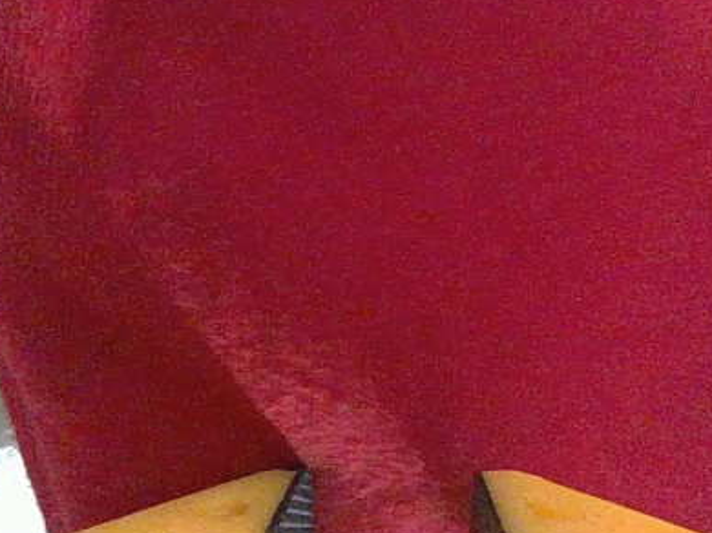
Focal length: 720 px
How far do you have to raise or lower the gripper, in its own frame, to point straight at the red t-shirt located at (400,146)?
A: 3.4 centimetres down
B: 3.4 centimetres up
B
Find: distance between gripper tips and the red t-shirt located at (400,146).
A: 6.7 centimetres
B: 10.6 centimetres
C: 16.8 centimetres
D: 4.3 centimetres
D
